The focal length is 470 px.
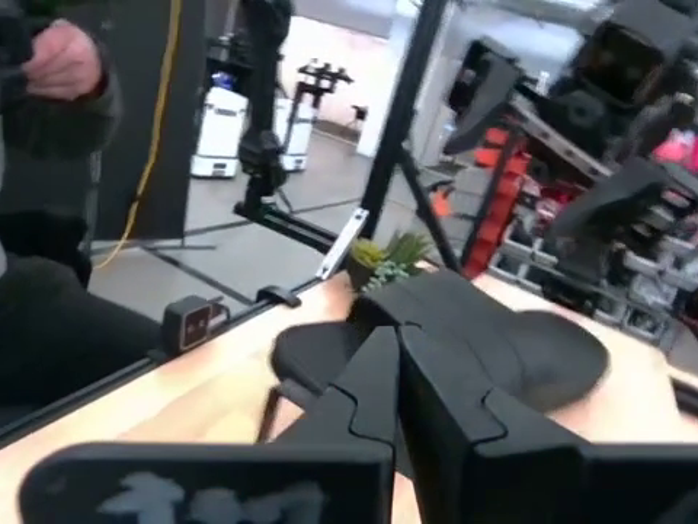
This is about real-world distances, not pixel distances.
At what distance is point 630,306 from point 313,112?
351.1 cm

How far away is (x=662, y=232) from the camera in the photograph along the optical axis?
0.294m

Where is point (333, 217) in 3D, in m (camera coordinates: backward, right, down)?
(-3.605, -0.117, -0.338)

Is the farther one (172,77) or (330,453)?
(172,77)

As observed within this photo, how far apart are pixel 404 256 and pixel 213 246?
2.208m

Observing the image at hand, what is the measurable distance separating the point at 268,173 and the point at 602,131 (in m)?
0.672

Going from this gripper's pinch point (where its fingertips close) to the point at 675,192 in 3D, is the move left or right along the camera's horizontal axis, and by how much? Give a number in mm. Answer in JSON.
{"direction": "right", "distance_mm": 186}

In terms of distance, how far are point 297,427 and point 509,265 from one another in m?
2.322

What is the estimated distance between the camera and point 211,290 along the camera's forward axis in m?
2.256

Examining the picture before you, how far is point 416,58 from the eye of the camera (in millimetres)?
719

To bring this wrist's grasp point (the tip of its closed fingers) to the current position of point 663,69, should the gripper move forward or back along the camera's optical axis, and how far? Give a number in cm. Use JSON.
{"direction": "forward", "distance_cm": 16.4}

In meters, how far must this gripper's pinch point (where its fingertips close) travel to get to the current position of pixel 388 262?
0.599

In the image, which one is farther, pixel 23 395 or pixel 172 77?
pixel 172 77

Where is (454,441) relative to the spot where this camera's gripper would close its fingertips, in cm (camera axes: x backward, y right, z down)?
(4.6, 0.4, 0.5)

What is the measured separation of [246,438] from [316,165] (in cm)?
483.2

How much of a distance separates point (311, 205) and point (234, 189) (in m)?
0.676

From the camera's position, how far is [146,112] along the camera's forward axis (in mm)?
2187

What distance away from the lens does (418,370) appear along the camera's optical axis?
0.081m

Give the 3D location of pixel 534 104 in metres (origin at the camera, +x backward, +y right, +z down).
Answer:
(-0.322, 0.127, -0.108)

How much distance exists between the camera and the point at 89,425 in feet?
1.174

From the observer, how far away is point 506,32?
4.476 m

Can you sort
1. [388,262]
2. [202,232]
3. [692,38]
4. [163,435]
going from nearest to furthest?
[692,38]
[163,435]
[388,262]
[202,232]

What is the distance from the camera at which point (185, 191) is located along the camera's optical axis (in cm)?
254.9

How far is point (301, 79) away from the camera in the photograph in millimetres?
4518

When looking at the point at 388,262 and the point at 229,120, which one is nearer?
the point at 388,262

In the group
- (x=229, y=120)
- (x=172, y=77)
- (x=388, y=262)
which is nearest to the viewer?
(x=388, y=262)

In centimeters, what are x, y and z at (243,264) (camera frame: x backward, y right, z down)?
(-263.0, -58.9, 1.3)
